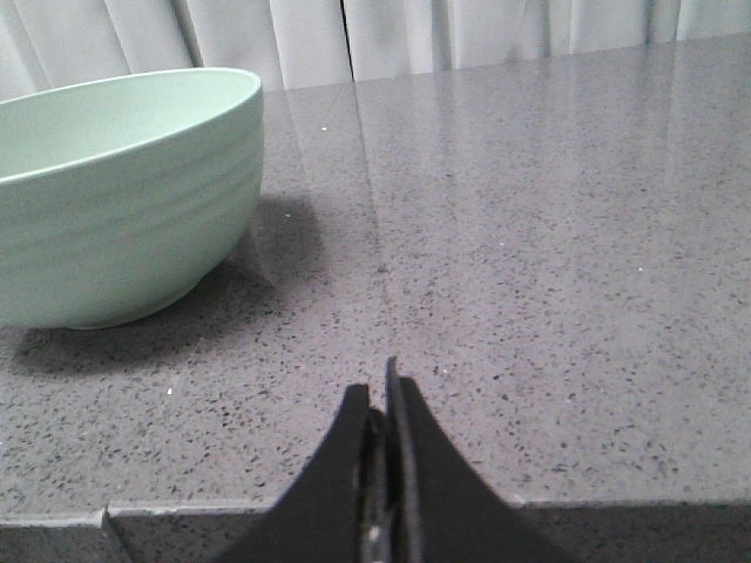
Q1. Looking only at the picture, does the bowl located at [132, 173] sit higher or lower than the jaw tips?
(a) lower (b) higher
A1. (b)

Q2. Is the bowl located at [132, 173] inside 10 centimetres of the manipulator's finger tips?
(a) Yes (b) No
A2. (b)

